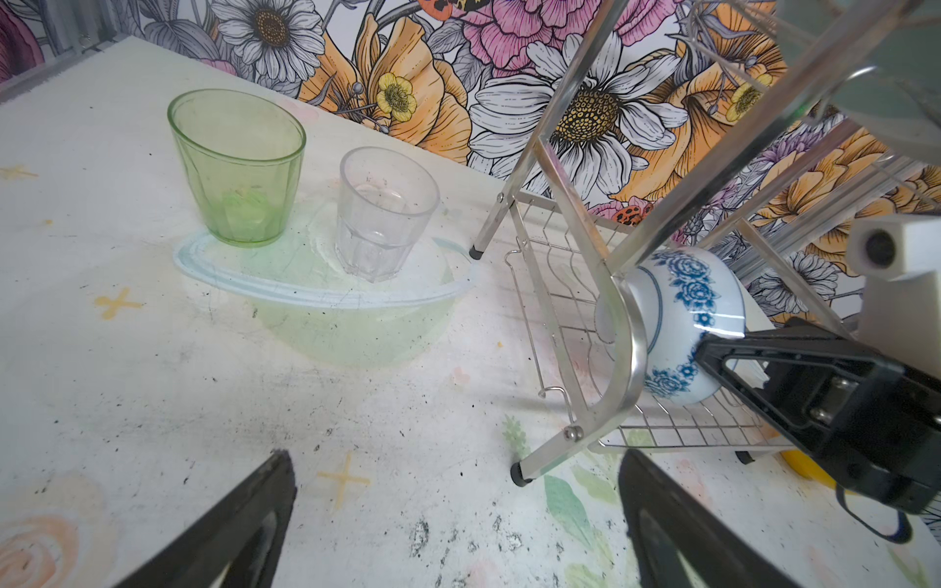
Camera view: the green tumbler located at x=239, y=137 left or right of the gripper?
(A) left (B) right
A

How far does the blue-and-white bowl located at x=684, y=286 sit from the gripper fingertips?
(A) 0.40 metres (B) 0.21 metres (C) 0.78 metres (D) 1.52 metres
B

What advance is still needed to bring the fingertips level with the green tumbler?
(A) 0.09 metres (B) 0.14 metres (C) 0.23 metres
C

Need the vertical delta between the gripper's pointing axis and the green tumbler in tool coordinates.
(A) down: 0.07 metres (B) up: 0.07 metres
B

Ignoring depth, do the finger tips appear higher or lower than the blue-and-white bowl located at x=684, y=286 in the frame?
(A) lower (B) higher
A

